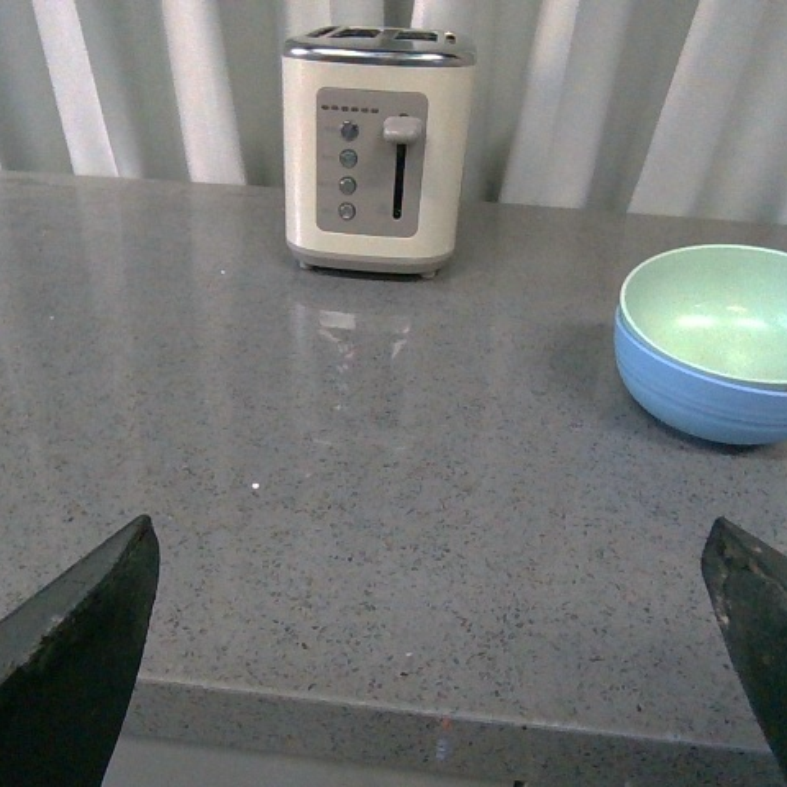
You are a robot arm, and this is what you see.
Input: Question for the scene: gripper goes 30 cm ahead in its facing direction — is the blue bowl at (712, 409) still beyond it? (Y/N)
Output: N
Input: Question for the scene: gripper goes 80 cm ahead in its facing direction — is the green bowl at (763, 318) still beyond it? (Y/N)
Output: N
Input: How far sideways must you move the gripper to be aligned with the green bowl at (763, 318)?
Output: right 25.2 cm
